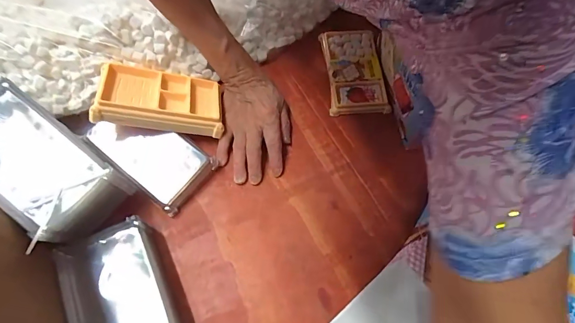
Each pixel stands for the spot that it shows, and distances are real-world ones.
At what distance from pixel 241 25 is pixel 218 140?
167 mm

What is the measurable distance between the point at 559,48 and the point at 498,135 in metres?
0.04

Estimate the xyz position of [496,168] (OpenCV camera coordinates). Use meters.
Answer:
(0.096, 0.003, 0.159)

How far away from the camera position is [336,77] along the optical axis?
466 mm

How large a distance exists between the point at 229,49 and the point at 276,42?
0.298 feet

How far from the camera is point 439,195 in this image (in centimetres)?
18.3

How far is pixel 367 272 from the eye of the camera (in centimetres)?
37.8

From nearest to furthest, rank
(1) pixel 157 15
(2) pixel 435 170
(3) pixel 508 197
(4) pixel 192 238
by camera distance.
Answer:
(3) pixel 508 197, (2) pixel 435 170, (4) pixel 192 238, (1) pixel 157 15

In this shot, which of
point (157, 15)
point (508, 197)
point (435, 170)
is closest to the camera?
point (508, 197)

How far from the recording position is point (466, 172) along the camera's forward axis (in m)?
0.17

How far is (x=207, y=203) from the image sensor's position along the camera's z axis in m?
0.40

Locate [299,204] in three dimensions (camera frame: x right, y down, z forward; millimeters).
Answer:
(14, 51, 408)

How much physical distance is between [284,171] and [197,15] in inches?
8.19

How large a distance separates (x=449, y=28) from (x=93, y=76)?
0.41 metres

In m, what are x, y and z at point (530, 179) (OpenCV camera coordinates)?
(0.109, 0.008, 0.155)

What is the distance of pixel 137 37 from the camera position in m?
0.42

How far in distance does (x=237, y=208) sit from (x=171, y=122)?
125 mm

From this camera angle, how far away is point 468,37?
0.508 ft

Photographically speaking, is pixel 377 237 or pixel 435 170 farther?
pixel 377 237

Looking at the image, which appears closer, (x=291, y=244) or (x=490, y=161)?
(x=490, y=161)

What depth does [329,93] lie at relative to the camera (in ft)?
1.58

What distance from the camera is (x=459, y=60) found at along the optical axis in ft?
0.55

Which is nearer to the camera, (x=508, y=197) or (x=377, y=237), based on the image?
(x=508, y=197)
